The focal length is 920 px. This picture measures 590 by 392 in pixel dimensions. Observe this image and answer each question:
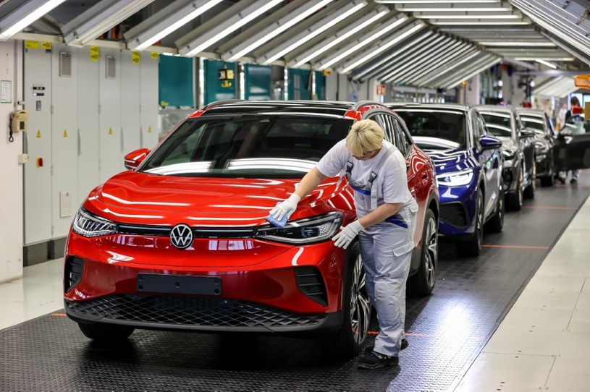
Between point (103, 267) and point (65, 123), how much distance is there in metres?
5.11

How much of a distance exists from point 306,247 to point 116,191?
1.28m

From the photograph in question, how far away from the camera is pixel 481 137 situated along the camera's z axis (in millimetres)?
10148

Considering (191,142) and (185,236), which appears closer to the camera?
(185,236)

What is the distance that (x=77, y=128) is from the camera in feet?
32.9

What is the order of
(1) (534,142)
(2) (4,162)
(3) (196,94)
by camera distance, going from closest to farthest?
(2) (4,162)
(3) (196,94)
(1) (534,142)

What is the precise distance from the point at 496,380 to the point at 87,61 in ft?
21.6

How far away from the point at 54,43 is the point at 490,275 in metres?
5.00

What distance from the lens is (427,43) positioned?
20.7m

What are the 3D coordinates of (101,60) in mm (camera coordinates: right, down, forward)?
(-2200, -1545, 10414)

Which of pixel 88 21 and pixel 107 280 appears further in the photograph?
pixel 88 21

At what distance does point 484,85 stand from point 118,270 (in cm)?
3633

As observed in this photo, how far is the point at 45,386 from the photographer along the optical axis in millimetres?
4973

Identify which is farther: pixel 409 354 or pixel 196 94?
pixel 196 94

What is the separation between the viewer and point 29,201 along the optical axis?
30.6 ft

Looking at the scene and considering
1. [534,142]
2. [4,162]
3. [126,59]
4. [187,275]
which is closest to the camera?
[187,275]

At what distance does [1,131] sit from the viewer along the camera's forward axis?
26.8ft

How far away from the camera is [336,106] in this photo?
250 inches

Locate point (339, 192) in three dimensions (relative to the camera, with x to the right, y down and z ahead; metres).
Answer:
(0.26, -0.02, 5.38)

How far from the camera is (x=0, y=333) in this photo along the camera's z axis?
6.30 metres

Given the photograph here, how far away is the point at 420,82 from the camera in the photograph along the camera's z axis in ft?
84.8

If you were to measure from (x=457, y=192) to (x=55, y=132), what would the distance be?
4.23 meters

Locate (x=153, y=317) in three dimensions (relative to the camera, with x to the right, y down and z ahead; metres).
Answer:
(-0.78, 0.67, 5.06)
